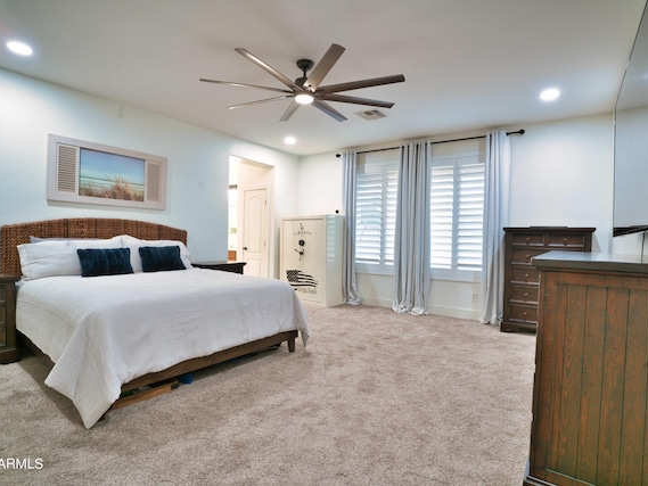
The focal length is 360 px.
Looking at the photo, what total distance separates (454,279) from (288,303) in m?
2.84

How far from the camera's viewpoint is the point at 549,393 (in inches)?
56.4

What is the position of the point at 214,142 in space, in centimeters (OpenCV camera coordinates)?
(-161, -147, 524)

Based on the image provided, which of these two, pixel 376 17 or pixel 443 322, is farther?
pixel 443 322

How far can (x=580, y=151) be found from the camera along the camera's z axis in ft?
14.3

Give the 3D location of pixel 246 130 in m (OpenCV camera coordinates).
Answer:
(-1.12, -1.63, 5.15)

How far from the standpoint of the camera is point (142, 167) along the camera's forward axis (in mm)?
4430

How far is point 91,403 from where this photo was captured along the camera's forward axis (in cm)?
199

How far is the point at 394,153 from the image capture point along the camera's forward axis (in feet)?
18.9

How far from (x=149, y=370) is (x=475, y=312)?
4215mm

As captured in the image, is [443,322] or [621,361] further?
[443,322]

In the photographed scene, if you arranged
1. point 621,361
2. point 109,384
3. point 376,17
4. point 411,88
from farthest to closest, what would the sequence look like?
1. point 411,88
2. point 376,17
3. point 109,384
4. point 621,361

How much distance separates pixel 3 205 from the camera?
3.42 meters

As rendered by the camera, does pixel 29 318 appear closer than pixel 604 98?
Yes

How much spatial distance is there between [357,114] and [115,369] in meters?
3.65

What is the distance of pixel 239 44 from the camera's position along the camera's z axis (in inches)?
113

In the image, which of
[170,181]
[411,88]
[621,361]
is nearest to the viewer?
[621,361]

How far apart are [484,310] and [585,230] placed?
1534mm

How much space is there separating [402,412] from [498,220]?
334 centimetres

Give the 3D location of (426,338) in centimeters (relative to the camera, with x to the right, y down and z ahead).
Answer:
(115, 107, 398)

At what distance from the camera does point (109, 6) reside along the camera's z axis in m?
2.42

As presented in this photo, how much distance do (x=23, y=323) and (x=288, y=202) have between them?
4324mm

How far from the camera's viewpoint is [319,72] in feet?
8.56
